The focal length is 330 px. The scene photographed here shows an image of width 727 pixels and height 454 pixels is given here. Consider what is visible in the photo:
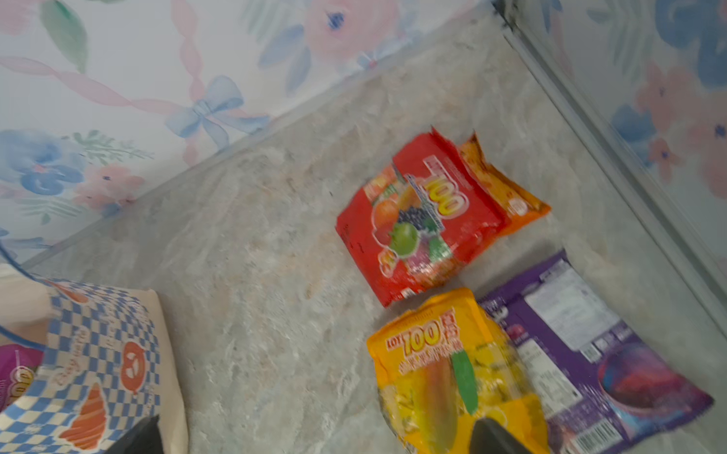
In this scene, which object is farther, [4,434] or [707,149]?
[707,149]

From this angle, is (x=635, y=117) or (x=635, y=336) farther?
(x=635, y=117)

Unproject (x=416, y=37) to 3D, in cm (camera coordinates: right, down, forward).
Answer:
(8.3, -29.1, 58.1)

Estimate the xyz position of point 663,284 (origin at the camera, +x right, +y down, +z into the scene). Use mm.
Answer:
(299, 56, 372)

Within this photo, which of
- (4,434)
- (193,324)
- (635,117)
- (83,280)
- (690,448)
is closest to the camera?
(4,434)

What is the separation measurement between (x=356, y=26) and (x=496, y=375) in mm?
487

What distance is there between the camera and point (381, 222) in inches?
15.92

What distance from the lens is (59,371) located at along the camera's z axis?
24.9cm

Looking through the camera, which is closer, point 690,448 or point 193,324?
point 690,448

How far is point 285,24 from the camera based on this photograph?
1.599 ft

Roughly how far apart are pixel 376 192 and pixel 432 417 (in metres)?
0.242

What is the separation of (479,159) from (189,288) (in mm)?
474

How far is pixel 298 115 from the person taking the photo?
0.593m

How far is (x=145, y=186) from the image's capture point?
24.64 inches

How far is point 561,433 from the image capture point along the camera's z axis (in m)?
0.322

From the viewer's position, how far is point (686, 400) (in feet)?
1.020

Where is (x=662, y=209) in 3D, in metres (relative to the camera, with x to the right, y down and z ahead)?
(0.318, -0.015, 0.403)

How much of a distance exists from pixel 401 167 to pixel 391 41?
0.897 feet

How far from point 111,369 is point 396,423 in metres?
0.305

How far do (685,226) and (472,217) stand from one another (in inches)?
9.01

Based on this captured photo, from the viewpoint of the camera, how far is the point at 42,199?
0.567 m

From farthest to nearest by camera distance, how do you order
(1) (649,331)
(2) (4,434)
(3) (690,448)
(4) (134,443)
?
(1) (649,331) > (3) (690,448) > (2) (4,434) > (4) (134,443)

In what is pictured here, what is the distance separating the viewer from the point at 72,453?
10.59 inches
